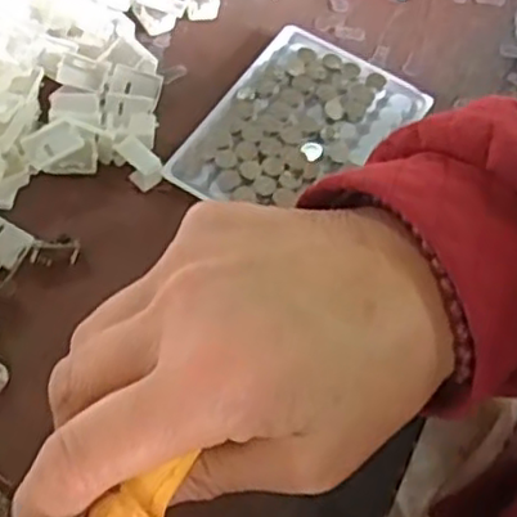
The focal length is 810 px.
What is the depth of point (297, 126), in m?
0.423
